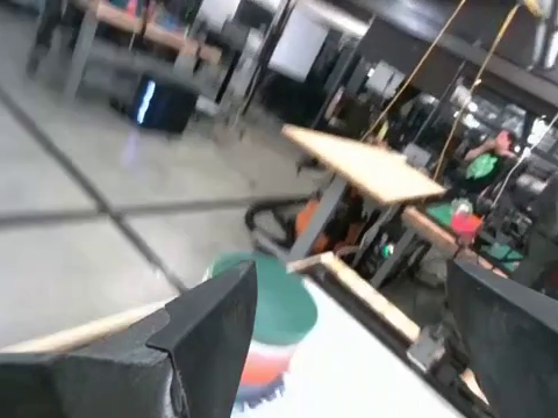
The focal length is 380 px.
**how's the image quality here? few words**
Blurry and soft overall

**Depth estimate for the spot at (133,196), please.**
238.7 cm

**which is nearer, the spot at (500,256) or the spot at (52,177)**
the spot at (500,256)

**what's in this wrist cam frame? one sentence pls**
A tilted view of a workshop-like room with a green-topped round object on a white surface between dark gripper fingers, and wooden-topped tables and a person in the background.

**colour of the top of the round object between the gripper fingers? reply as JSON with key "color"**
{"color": "green"}

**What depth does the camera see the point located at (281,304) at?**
48.5 cm

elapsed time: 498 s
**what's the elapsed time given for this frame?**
The elapsed time is 498 s.

